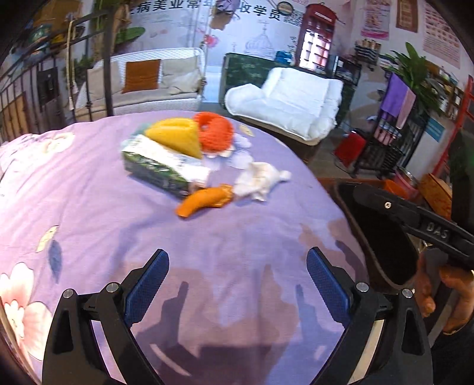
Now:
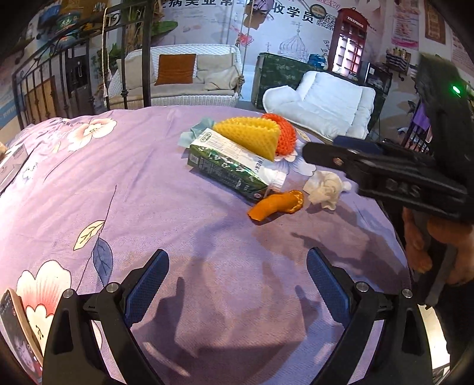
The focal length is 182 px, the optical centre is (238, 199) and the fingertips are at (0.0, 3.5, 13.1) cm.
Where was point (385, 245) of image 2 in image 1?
[329, 234]
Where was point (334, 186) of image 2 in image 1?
[265, 176]
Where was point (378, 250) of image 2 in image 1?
[318, 239]
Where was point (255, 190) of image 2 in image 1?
[181, 188]
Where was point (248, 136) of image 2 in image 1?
[169, 137]
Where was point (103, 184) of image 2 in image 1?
[60, 194]
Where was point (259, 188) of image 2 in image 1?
[183, 186]
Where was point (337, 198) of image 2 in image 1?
[270, 188]
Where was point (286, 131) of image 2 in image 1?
[220, 127]
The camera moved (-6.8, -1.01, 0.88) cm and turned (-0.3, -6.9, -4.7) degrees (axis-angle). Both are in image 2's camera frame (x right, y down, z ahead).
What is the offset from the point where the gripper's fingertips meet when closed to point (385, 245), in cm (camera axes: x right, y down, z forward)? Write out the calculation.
In image 1: (329, 234)
Lens distortion: too large to triangulate
Depth ≈ 18.6 cm
Right of the camera ≈ 20.6 cm
Down from the camera ≈ 6.5 cm
From the fingertips = (right, down, depth) - fingertips = (20.6, 6.5, 18.6) - (0.0, 3.5, 13.1) = (20.6, 3.0, 5.5) cm
Between the fingers? no
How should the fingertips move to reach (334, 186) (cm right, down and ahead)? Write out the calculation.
In image 1: (265, 176)
Lens distortion: too large to triangulate
Depth ≈ 23.5 cm
Right of the camera ≈ 13.7 cm
Down from the camera ≈ -1.8 cm
From the fingertips = (right, down, depth) - fingertips = (13.7, -1.8, 23.5) - (0.0, 3.5, 13.1) = (13.7, -5.3, 10.4) cm
Between the fingers? no
